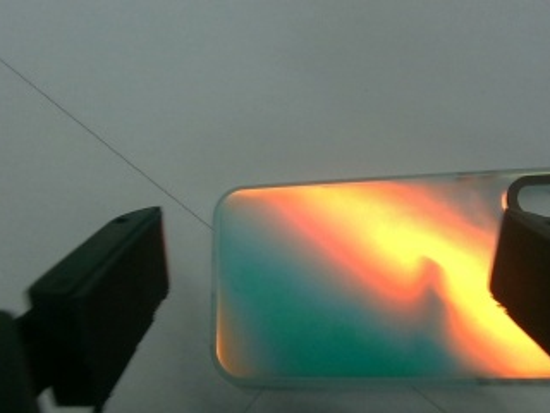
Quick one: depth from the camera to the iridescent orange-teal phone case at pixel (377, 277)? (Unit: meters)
approx. 0.141 meters
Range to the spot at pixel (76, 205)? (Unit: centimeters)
approx. 17.5 centimeters
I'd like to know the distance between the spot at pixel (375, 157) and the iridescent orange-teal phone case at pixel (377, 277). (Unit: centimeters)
approx. 5.0 centimeters
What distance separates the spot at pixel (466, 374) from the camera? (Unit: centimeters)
approx. 12.8 centimeters
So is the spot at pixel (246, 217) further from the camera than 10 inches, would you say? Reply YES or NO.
NO
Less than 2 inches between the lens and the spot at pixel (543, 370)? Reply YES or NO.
NO
